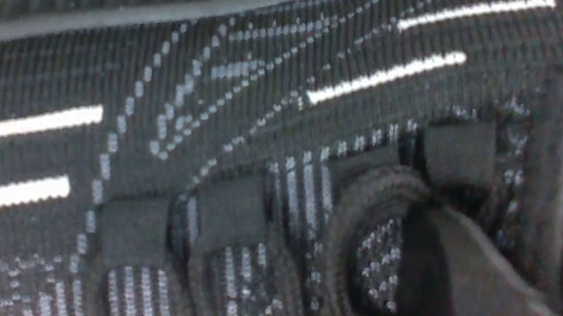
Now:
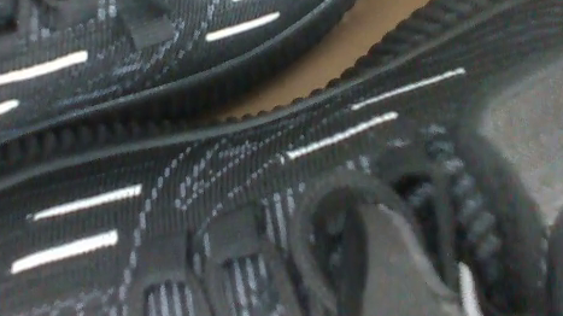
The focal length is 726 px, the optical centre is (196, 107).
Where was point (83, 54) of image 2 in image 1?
out of view
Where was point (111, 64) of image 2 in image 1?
out of view
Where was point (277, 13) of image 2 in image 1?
out of view
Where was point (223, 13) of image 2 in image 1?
out of view
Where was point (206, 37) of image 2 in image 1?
out of view
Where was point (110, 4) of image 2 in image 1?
out of view
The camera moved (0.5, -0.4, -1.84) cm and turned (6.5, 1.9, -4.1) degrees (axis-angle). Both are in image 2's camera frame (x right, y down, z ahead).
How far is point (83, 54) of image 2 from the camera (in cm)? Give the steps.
Match in image 1: out of view, so can't triangulate
Depth by eye ≈ 17.5 cm
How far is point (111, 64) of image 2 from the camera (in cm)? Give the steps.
Match in image 1: out of view, so can't triangulate
Depth by eye ≈ 18.2 cm
